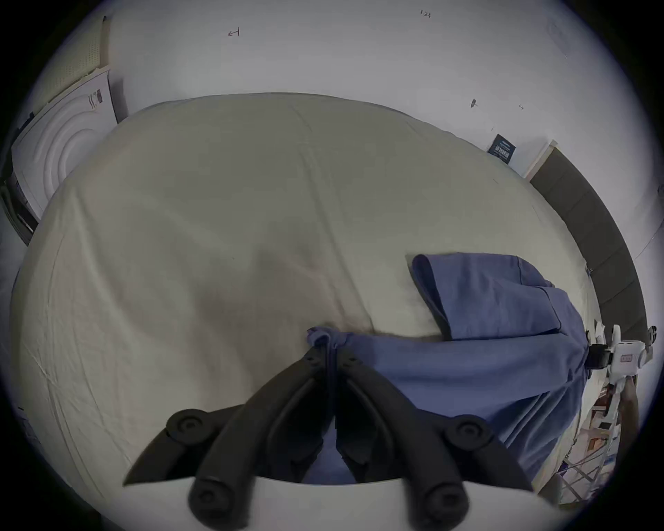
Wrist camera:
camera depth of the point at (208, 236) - 5.8 inches
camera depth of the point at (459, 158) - 15.8 inches
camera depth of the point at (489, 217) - 10.5 inches
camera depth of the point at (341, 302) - 5.6 inches
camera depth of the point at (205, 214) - 6.2 inches
